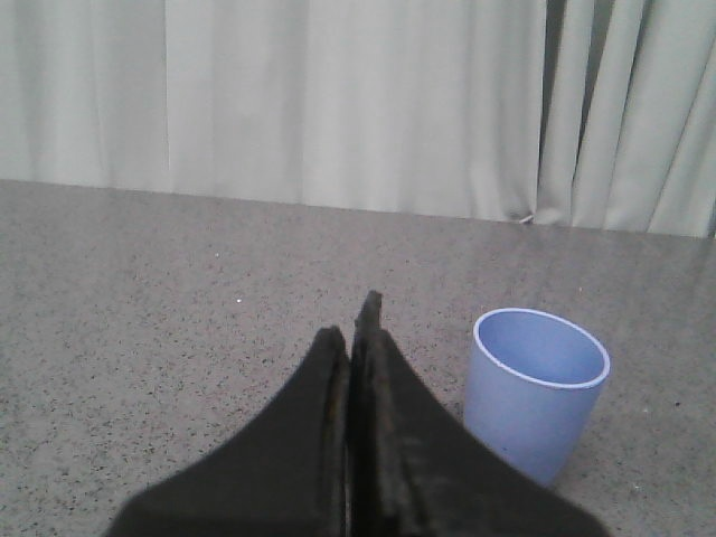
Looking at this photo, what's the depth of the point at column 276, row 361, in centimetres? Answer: approx. 45.9 centimetres
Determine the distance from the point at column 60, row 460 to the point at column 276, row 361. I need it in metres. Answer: approx. 0.167 metres
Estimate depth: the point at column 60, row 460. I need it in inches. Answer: approx. 13.8 inches
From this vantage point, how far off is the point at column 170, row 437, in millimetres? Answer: approx. 376 millimetres
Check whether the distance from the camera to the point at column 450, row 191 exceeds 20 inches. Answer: yes
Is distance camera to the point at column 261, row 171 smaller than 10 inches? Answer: no
